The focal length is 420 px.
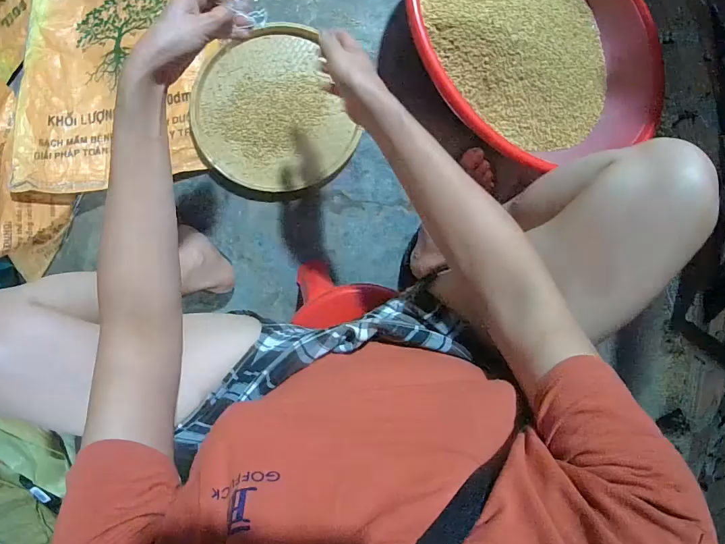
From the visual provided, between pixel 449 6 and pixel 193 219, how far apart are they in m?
0.51

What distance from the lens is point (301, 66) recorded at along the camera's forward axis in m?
0.58

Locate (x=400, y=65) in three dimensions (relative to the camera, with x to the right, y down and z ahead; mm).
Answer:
(69, -324, 600)

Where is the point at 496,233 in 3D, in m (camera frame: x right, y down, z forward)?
(0.110, -0.030, 0.326)

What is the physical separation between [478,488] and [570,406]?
0.07 metres

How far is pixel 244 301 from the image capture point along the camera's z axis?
65.0 centimetres

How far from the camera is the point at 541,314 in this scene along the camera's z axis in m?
0.29

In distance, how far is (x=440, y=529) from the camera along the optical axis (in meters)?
0.18

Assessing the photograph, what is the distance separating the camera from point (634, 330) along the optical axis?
75.2 cm

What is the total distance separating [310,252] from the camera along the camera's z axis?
64.7cm

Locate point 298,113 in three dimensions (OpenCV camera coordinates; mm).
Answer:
(-93, -241, 594)

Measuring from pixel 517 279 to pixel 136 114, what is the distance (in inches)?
12.53

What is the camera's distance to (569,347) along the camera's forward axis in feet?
0.85

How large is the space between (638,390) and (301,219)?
33.05 inches

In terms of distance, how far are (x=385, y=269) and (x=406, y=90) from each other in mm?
287

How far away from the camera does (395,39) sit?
0.60m

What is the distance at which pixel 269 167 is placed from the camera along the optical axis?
607 mm
